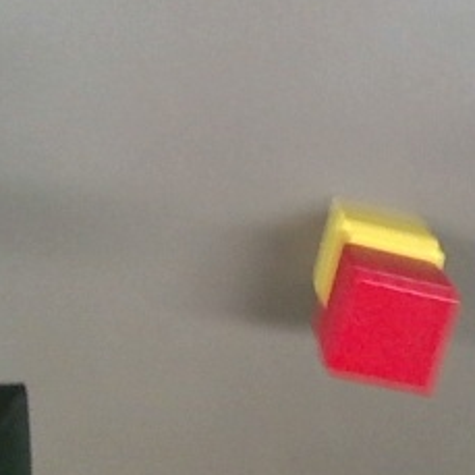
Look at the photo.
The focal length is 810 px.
Q: Scanning the photo from top to bottom, do you reach the red block seen at 390,312 after the yellow cube seen at 359,225?
A: yes
Q: Reading the image from its top edge downward, does the red block seen at 390,312 come before the yellow cube seen at 359,225?
A: no
